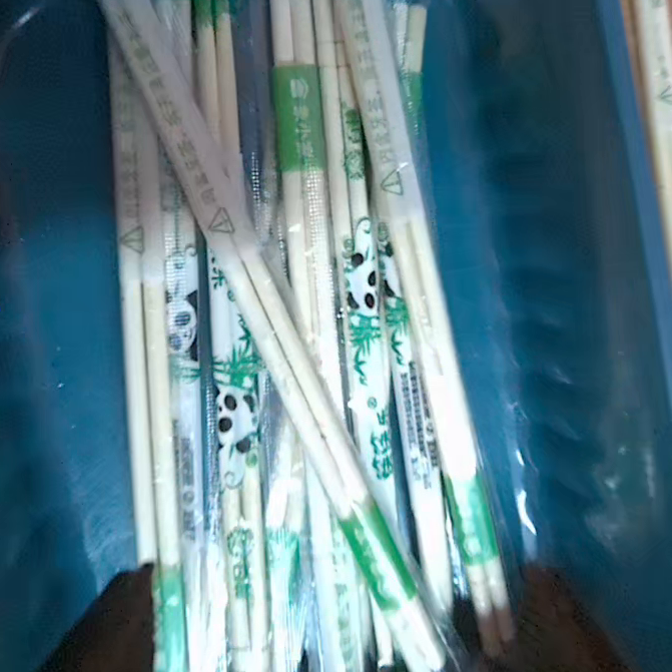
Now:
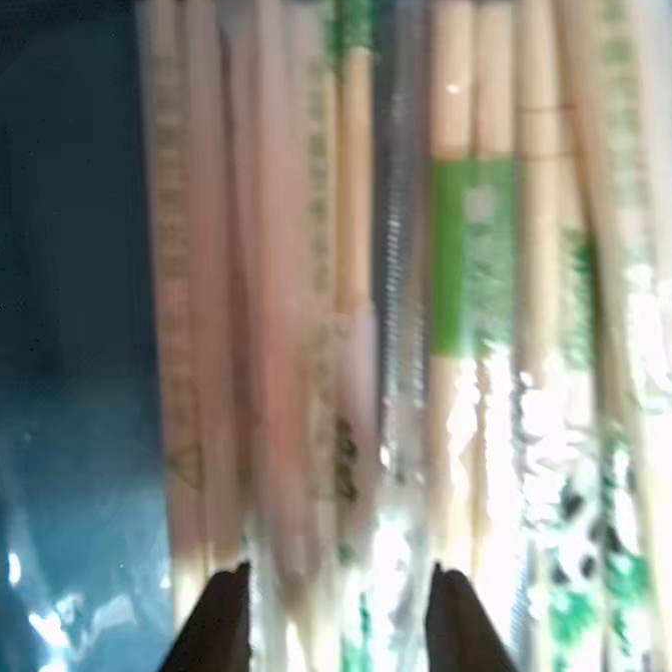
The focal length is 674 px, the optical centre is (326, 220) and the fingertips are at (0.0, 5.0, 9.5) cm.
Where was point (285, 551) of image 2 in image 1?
[198, 272]
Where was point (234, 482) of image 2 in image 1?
[161, 243]
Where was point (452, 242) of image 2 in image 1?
[285, 110]
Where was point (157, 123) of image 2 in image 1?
[118, 51]
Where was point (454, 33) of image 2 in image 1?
[280, 6]
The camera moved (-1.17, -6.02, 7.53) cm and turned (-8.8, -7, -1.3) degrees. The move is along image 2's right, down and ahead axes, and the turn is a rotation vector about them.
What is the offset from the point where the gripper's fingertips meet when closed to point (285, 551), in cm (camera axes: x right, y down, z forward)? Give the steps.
In image 1: (198, 272)
Lens distortion: small
With the camera's turn undone = (198, 272) rotated by (8.8, 7, 1.3) degrees = (282, 166)
Disparity in y = 166 - 551 = -385 px
Pixels from centre = 166 - 220 = -54 px
Depth = (focal length · move down - pixels from centre · move ahead) / disparity = (674 · (-6.02) - (-54) · 7.53) / (-385) = (-4057.48 - (-406.62)) / (-385) = -3650.86 / (-385) = 9.5 cm
Right of the camera ≈ -0.6 cm
Down from the camera ≈ 4.4 cm
From the fingertips = (right, down, depth) - fingertips = (-0.6, 4.4, 9.5) - (0.0, 5.0, 9.5) = (-0.6, -0.6, 0.0) cm
Would closing now pinch that exact spot? yes
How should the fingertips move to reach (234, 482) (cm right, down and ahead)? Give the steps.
In image 1: (161, 243)
Lens distortion: small
With the camera's turn undone = (161, 243) rotated by (8.8, 7, 1.3) degrees = (246, 137)
Disparity in y = 137 - 482 = -345 px
Pixels from centre = 137 - 220 = -83 px
Depth = (focal length · move down - pixels from centre · move ahead) / disparity = (674 · (-6.02) - (-83) · 7.53) / (-345) = (-4057.48 - (-624.99)) / (-345) = -3432.49 / (-345) = 9.9 cm
Right of the camera ≈ -1.4 cm
Down from the camera ≈ 3.6 cm
From the fingertips = (right, down, depth) - fingertips = (-1.4, 3.6, 9.9) - (0.0, 5.0, 9.5) = (-1.4, -1.4, 0.4) cm
Would closing now pinch that exact spot? maybe
